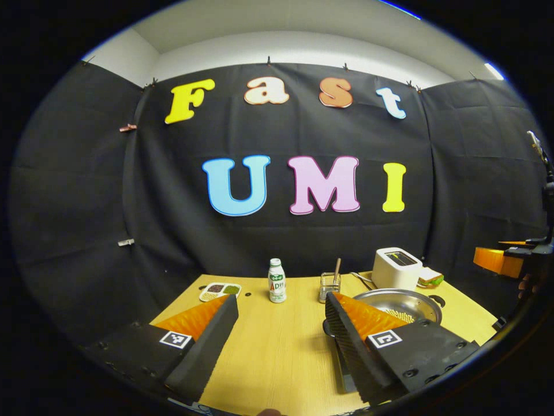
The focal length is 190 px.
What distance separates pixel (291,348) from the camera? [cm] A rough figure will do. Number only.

36

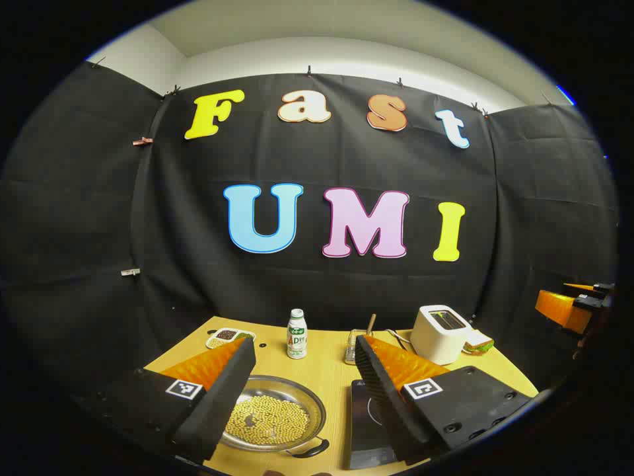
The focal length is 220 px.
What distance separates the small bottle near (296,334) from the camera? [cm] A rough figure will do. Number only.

56

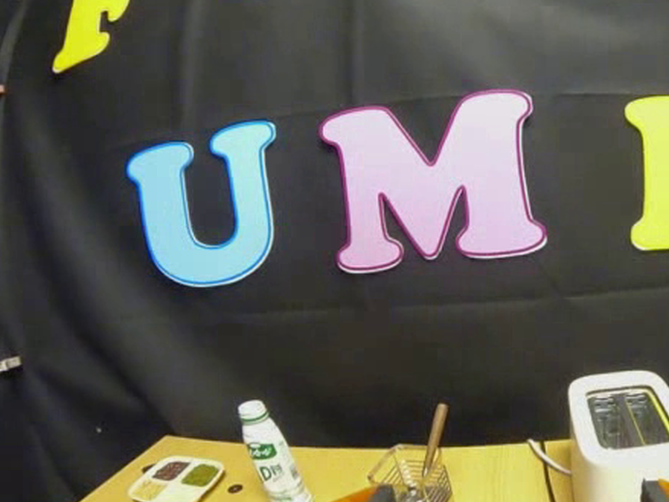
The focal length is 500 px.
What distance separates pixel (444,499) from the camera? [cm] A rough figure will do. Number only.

57

